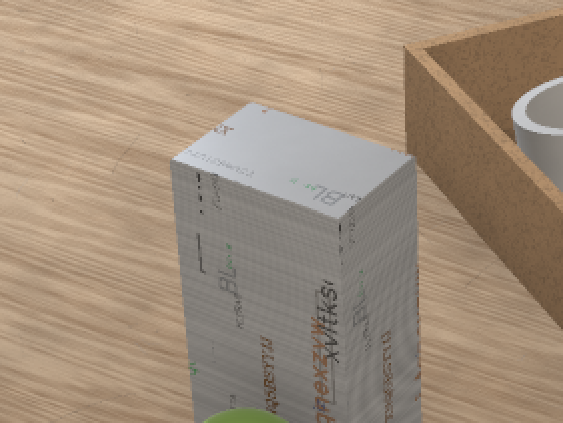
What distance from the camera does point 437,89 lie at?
1.220 metres

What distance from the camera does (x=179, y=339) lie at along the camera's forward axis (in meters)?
1.148

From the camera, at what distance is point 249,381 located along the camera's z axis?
3.330 feet

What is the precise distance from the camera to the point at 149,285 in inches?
46.92

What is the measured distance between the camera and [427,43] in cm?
125.6

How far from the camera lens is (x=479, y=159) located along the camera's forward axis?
1.186m
